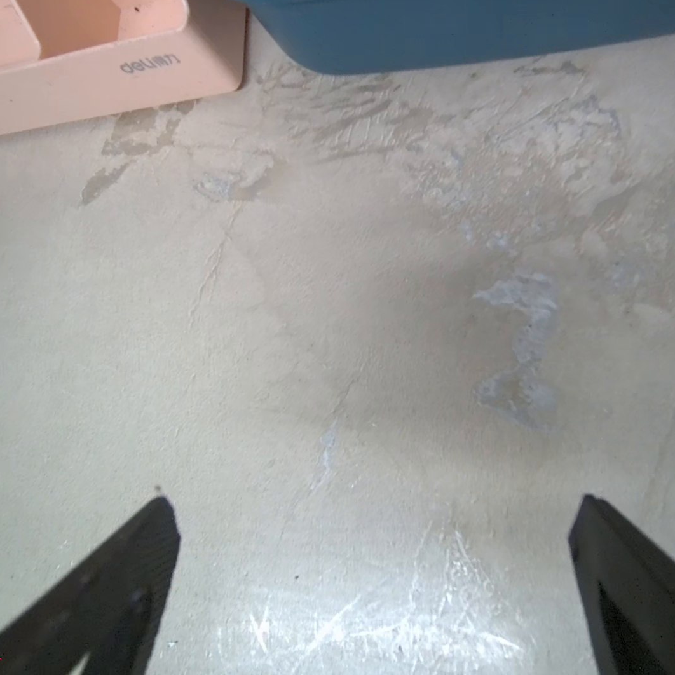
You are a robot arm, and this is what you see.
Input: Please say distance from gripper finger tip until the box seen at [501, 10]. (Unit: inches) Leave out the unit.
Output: 6.3
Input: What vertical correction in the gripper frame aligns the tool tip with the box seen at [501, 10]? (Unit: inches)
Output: up by 4.1
